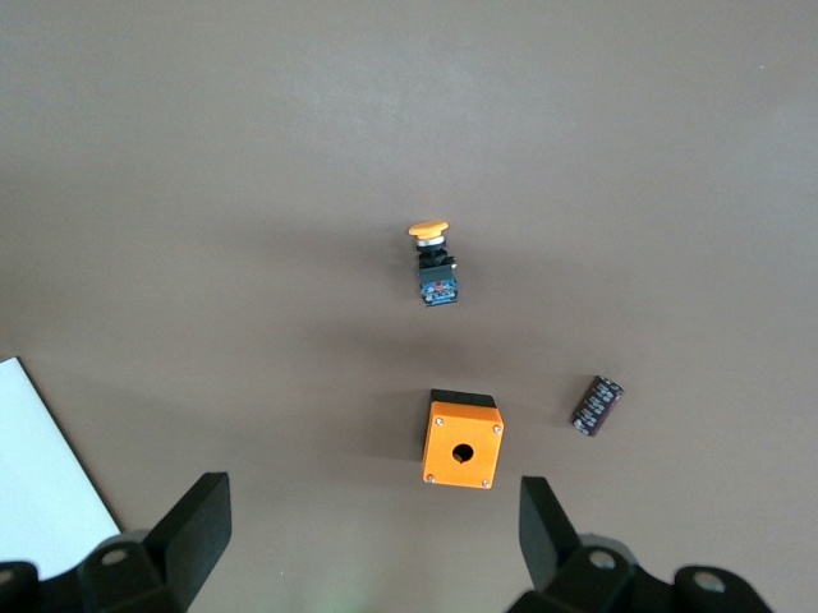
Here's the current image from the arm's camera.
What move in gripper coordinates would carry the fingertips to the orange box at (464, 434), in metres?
Move 0.067m to the right, 0.106m down and 0.324m forward.

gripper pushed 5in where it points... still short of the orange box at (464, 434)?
Yes

